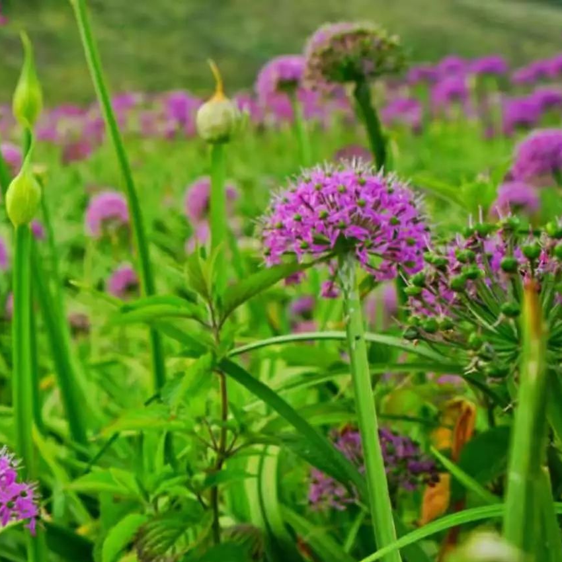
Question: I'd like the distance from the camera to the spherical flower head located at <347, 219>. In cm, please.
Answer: Maybe 53.1 centimetres.

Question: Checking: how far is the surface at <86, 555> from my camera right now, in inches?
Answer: 28.3 inches or so.

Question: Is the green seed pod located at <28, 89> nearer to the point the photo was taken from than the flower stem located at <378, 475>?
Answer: no

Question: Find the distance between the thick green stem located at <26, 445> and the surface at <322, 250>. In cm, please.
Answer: roughly 13.0 centimetres

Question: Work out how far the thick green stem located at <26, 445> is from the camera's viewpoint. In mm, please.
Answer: That's 575 millimetres.

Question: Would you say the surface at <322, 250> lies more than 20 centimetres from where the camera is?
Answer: yes

